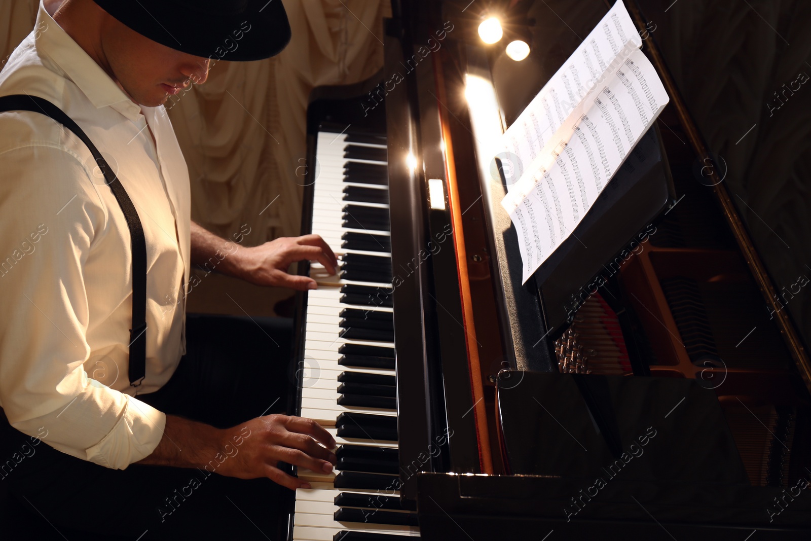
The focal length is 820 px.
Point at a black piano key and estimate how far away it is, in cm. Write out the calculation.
Position in the image: (376, 516)
Endpoints: (334, 515), (417, 520)
Apparent size = √((417 − 334)² + (520 − 515)²) = 83 px
Actual size ≈ 10.0 cm
Depth = focal length × actual size ÷ apparent size = 820 × 10.0 ÷ 83 = 98.8 cm
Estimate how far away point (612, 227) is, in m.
0.918
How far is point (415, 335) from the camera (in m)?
1.047
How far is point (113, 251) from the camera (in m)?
1.047
